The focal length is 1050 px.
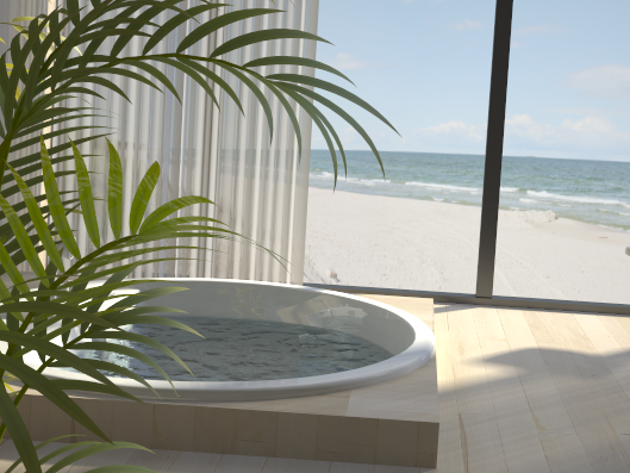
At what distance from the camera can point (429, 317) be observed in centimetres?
407

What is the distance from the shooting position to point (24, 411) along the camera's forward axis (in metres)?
2.92

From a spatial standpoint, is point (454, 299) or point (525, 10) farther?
point (525, 10)

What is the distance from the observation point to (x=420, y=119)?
1502cm

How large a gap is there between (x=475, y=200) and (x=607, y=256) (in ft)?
6.74

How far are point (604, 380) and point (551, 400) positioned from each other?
37 centimetres

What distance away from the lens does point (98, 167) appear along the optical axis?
4.94 metres

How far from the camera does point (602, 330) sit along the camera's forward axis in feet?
14.9

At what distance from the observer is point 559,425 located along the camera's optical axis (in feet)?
10.6

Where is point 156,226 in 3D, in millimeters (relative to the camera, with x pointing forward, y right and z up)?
(1149, -169, 11)

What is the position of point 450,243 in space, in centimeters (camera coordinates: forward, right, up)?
(1524, 197, -10)

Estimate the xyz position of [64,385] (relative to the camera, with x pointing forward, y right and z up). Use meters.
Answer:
(1.46, -0.33, -0.20)

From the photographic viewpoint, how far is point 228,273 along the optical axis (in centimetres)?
499

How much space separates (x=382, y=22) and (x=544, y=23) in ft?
7.57

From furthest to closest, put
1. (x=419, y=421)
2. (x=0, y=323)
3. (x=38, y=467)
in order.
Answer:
1. (x=419, y=421)
2. (x=0, y=323)
3. (x=38, y=467)

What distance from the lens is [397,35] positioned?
1484cm

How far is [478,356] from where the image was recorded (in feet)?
13.2

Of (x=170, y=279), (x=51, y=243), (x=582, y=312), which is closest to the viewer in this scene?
(x=51, y=243)

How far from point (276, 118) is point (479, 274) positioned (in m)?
1.20

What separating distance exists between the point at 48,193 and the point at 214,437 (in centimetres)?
181

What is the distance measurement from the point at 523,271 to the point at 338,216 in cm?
279

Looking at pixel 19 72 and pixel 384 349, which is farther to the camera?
pixel 384 349
